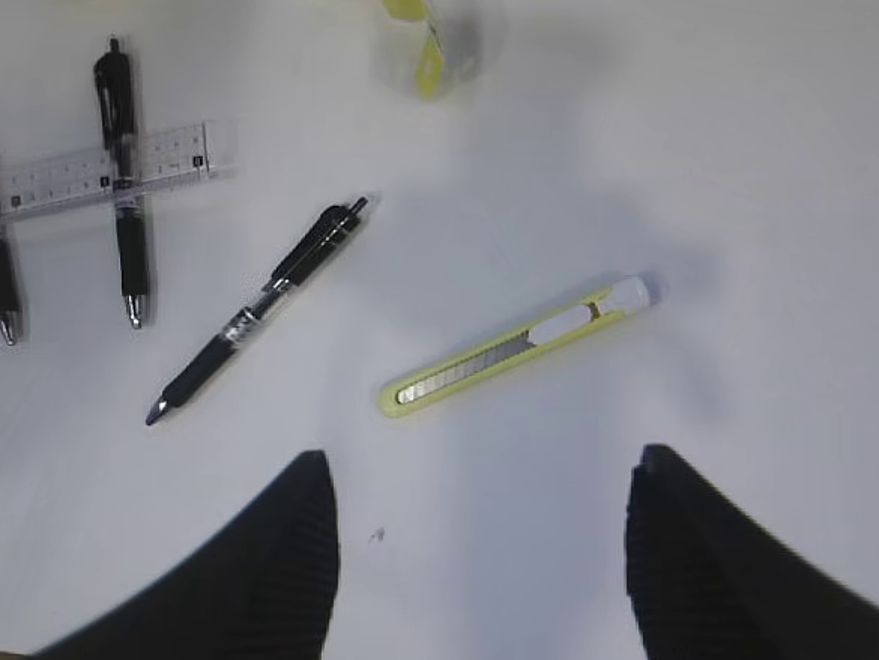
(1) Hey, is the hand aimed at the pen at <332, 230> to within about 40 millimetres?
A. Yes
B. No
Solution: B. No
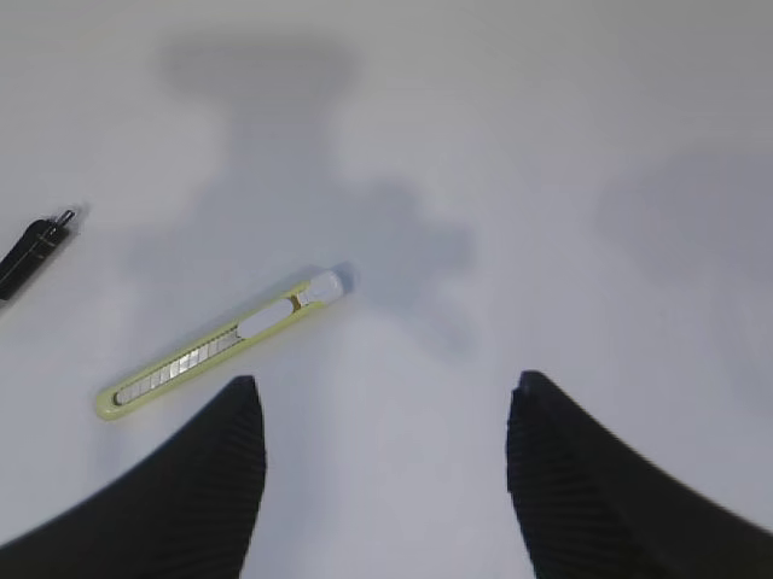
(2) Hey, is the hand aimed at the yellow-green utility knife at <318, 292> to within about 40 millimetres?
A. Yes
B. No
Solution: B. No
